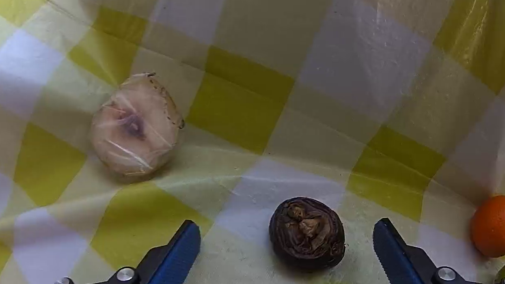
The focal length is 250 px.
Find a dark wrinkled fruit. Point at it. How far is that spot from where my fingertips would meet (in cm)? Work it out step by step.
Where the fingertips would meet: at (287, 222), depth ~ 13.1 cm
Dark wrinkled fruit: at (305, 231), depth ~ 11.3 cm
Ahead = object depth - fingertip depth = 11.3 - 13.1 = -1.8 cm
Right of the fingertips ~ 0.8 cm
Down from the fingertips ~ 0.0 cm
Straight-line distance = sqrt(ahead**2 + right**2 + down**2) = sqrt((-1.8)**2 + 0.8**2 + 0.0**2) = 2.0 cm
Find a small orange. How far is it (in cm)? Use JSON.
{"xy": [497, 222], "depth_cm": 11.7}
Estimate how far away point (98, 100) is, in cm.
13.3
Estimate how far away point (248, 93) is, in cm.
15.0
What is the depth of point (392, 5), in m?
0.102
